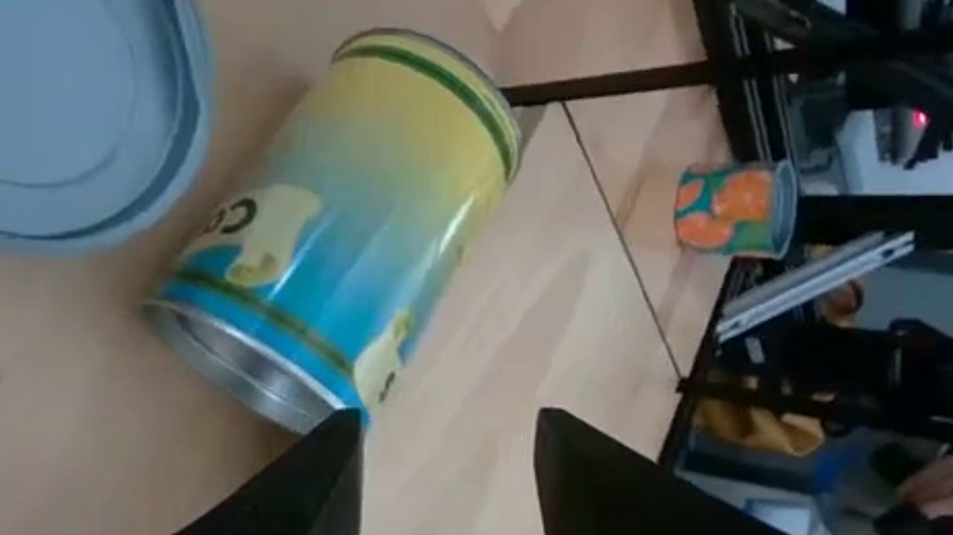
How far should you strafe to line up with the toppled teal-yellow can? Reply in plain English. Roughly 0.9 inches left.
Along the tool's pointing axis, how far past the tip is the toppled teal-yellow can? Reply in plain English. 2.3 inches more.
